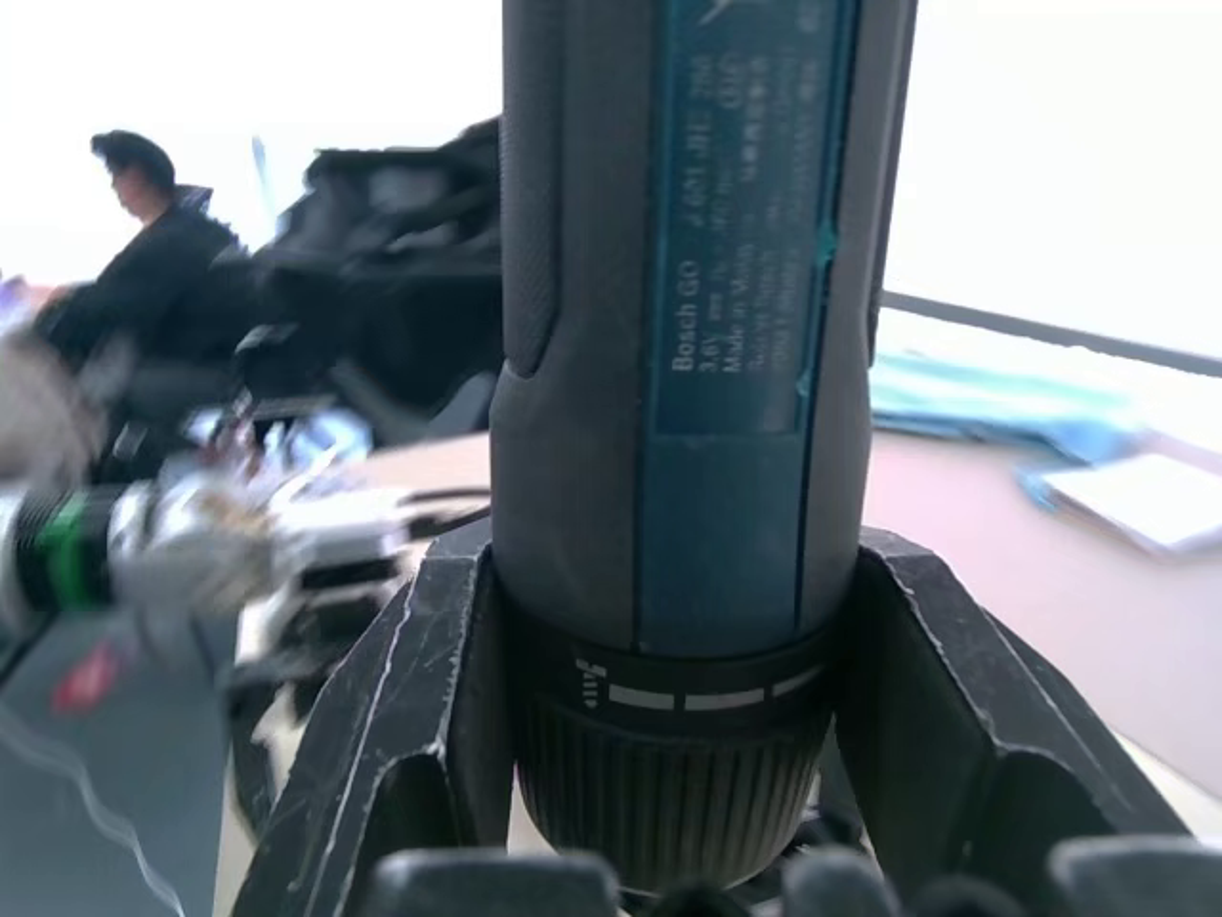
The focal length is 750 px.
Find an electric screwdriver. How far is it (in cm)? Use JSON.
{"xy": [701, 148], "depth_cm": 5.7}
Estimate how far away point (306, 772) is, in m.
0.058
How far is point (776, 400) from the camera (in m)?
0.062
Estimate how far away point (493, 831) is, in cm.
6.7
